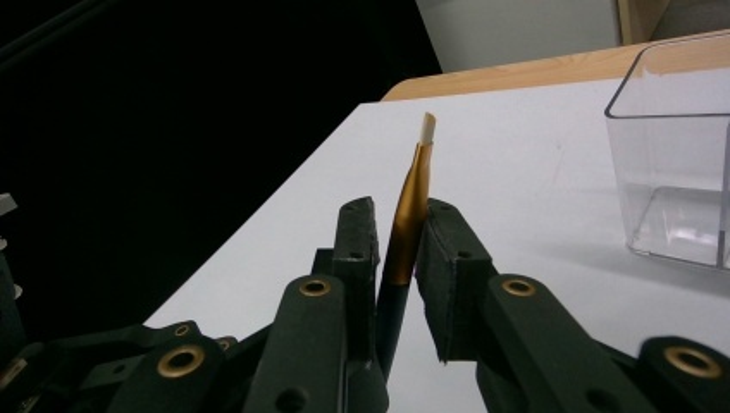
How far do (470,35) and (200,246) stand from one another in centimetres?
128.4

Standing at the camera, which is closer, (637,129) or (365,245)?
(365,245)

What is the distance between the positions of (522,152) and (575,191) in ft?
0.242

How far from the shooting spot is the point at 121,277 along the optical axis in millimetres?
905

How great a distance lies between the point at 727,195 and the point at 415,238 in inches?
6.38

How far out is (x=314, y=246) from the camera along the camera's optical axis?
1.293 ft

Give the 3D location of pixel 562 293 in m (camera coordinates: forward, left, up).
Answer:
(0.227, -0.121, -0.053)

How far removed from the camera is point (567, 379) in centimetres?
4.9

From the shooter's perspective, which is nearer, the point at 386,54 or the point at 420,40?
the point at 420,40

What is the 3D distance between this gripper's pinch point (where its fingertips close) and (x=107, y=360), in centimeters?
10.8

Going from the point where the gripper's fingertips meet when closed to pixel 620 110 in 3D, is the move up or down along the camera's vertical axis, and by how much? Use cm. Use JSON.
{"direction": "up", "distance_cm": 5.2}

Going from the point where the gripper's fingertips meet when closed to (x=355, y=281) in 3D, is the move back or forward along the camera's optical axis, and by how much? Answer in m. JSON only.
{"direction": "back", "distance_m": 0.036}

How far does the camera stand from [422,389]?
0.748ft

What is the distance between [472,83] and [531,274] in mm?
351

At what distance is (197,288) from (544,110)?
1.423 ft

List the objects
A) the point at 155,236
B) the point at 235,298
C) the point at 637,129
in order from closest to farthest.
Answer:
the point at 637,129 → the point at 235,298 → the point at 155,236

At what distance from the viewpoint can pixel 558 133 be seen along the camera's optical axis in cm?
33.1

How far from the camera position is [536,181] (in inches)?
11.96

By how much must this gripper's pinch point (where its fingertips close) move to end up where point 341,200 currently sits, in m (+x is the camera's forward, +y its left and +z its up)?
(0.323, 0.035, 0.013)

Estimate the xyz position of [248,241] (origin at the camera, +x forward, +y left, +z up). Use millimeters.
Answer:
(473, 146, -45)

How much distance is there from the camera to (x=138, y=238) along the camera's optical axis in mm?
925

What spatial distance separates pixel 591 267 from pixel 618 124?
0.327 feet

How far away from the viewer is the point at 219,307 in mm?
400

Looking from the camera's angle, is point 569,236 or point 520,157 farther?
point 520,157

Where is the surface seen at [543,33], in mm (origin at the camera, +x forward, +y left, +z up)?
(1341, -646, 623)

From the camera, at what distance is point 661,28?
4.435ft

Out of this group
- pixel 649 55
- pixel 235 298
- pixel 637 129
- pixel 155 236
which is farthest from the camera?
pixel 155 236
